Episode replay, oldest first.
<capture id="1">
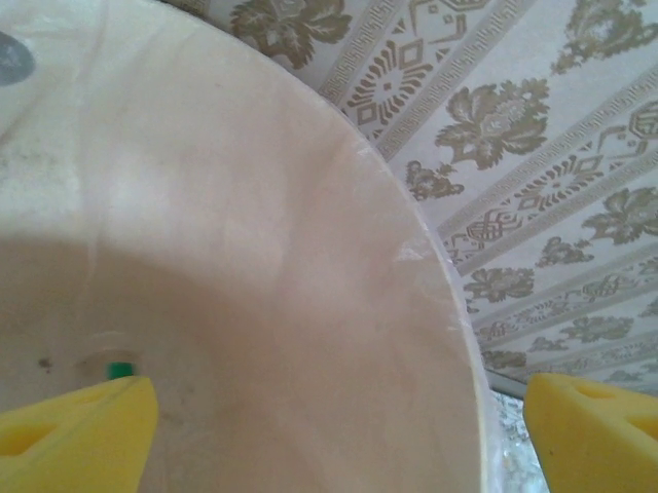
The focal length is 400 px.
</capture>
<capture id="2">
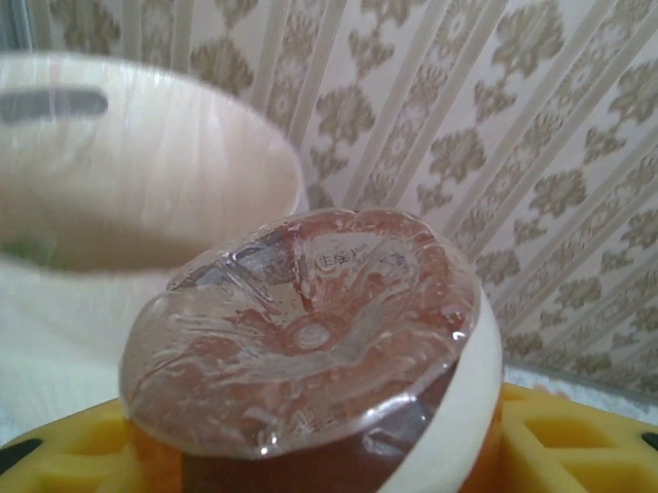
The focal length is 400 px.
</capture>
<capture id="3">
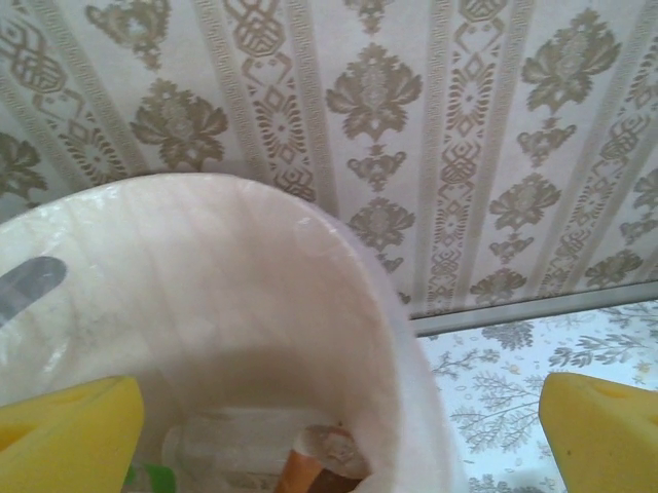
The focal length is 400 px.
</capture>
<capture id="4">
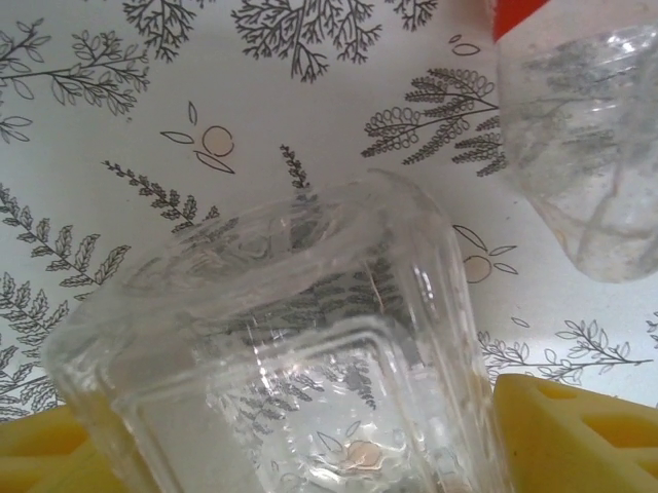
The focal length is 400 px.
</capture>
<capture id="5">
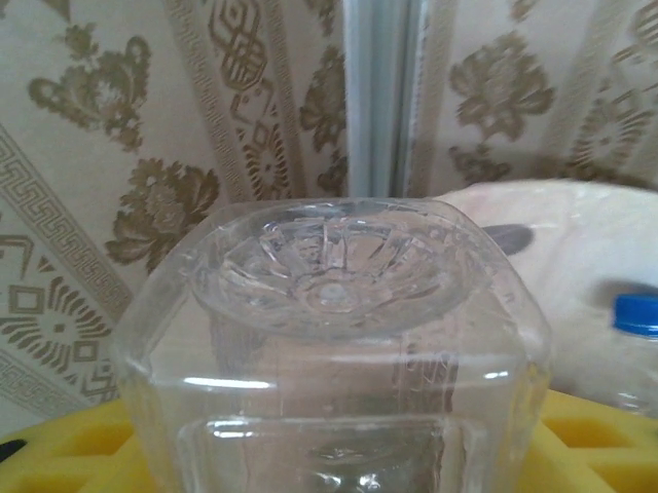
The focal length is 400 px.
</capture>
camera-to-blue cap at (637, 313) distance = 21.2 cm.
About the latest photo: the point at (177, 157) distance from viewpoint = 19.4 cm.
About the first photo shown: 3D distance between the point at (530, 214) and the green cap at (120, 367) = 33.2 cm.
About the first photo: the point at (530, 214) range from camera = 30.7 cm.
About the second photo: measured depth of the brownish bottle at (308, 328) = 7.2 cm.
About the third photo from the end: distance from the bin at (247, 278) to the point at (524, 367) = 33.0 cm.
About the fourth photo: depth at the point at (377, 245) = 9.9 cm.
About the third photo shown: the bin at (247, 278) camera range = 29.4 cm.
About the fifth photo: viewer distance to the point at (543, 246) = 22.1 cm.
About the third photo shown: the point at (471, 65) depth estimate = 27.7 cm.
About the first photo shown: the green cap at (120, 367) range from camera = 29.8 cm.
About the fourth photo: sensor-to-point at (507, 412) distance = 8.6 cm.
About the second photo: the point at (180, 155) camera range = 41.9 cm.
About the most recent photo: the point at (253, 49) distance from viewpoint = 20.2 cm.
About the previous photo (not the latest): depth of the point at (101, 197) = 9.9 cm.
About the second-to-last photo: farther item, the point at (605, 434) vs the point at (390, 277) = The point at (390, 277).
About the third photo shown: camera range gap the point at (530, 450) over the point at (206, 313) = 5.7 cm.
